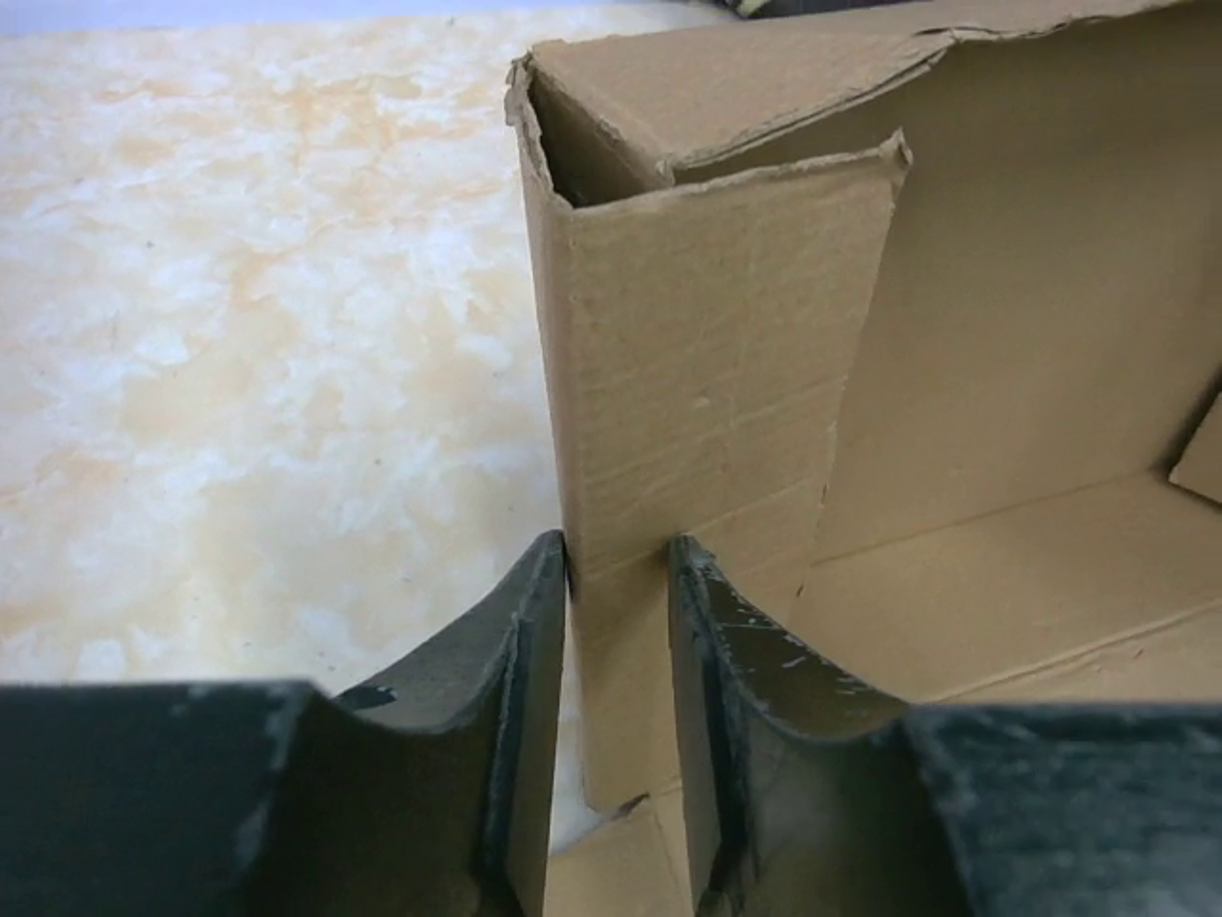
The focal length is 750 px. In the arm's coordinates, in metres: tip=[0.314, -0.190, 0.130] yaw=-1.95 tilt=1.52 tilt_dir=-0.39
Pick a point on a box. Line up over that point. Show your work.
Box: pixel (875, 377)
Where the gripper would land: (625, 555)
Gap right in the picture ≈ 0.075 m
Gap up in the picture ≈ 0.076 m
Picture right, in the arm's axes = (cos(yaw), sin(yaw)) = (cos(-1.95), sin(-1.95)) = (-0.370, -0.929)
Picture up, in the arm's axes = (-sin(yaw), cos(yaw)) = (0.929, -0.370)
Move = gap right × picture right + gap up × picture up = 0.075 × (-0.370, -0.929) + 0.076 × (0.929, -0.370) = (0.043, -0.098) m
Target = tip + move = (0.314, -0.190) + (0.043, -0.098) = (0.357, -0.288) m
Distance to move = √(0.043² + (-0.098)²) = 0.107 m
Lined up before the move (within 0.02 m)? 0.107 ≥ 0.02, so no
